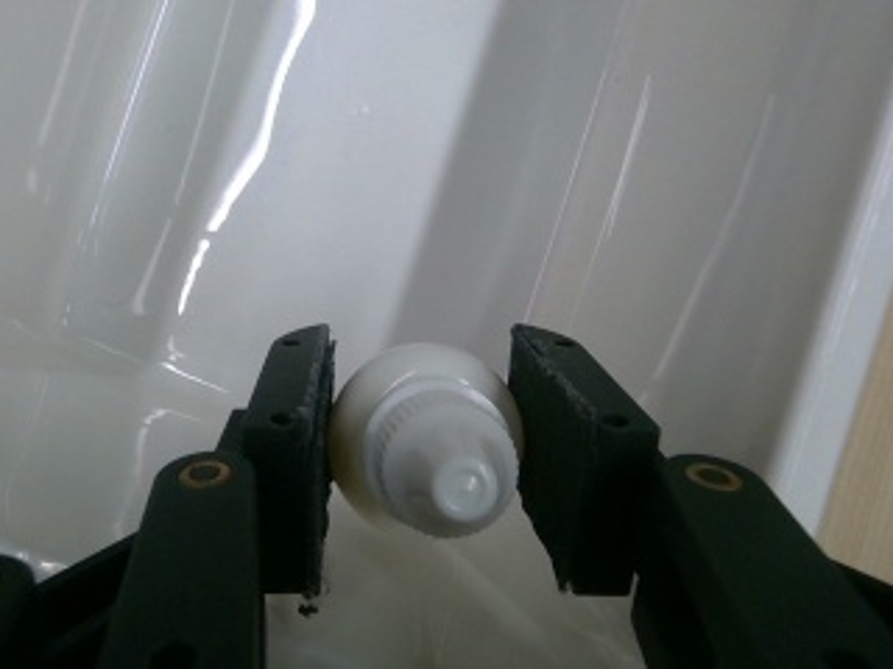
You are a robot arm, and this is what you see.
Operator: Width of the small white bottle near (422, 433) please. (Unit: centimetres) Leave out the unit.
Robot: 2.8
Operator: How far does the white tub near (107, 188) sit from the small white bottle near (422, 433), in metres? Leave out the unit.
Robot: 0.173
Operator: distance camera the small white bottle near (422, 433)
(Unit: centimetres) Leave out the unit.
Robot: 8.2
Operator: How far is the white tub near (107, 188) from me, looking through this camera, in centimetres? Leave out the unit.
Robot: 21.0
